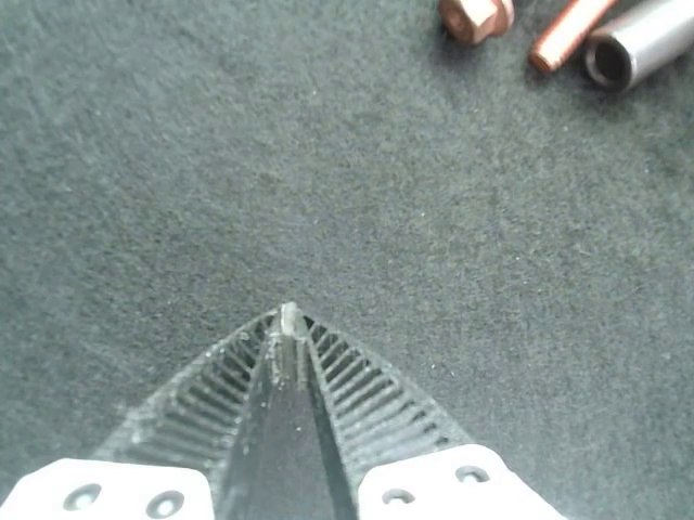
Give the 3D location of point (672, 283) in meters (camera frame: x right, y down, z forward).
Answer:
(0.097, 0.008, 0.146)

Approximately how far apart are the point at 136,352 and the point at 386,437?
3.32 inches

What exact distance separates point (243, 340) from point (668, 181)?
0.134m

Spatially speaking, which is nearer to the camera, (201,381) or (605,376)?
(201,381)

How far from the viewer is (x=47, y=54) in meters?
0.148

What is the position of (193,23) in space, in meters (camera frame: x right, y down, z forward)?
(-0.048, -0.072, 0.151)

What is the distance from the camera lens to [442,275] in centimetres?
14.4

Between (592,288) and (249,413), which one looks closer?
(249,413)

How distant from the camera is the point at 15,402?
136mm

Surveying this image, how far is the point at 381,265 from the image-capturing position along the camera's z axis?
0.144 m

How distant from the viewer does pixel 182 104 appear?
147 millimetres

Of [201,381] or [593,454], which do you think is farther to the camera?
[593,454]

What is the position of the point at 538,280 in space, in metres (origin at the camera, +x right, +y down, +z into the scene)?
(0.056, 0.007, 0.145)

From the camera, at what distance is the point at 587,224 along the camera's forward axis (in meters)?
0.148

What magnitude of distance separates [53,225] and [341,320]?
87 millimetres

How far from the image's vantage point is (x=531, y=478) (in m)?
0.138

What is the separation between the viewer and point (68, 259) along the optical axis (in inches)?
5.56

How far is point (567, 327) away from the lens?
144 mm
